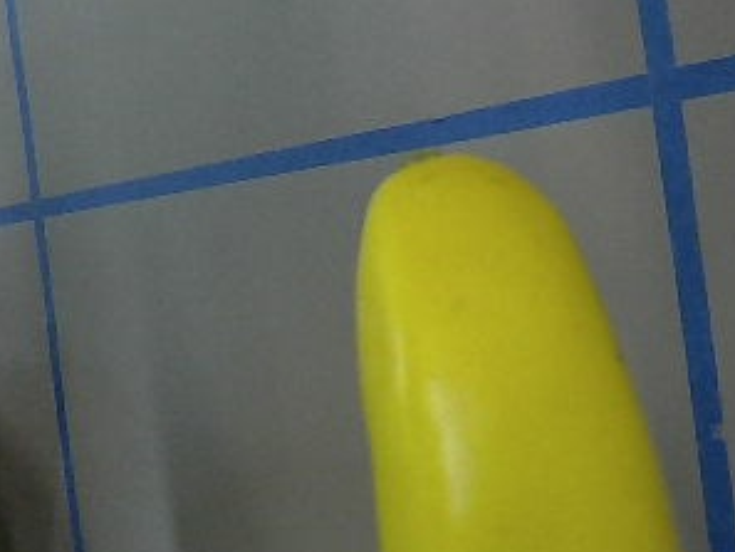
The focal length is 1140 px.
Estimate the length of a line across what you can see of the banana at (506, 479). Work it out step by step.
Physical span ≈ 3.5 cm
Edge pixels: (376, 496), (653, 460)
Span in the image = sqrt((653 - 376)^2 + (496 - 460)^2) = 279 px
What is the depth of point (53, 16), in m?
0.589
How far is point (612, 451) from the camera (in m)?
0.139
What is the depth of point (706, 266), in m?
0.336
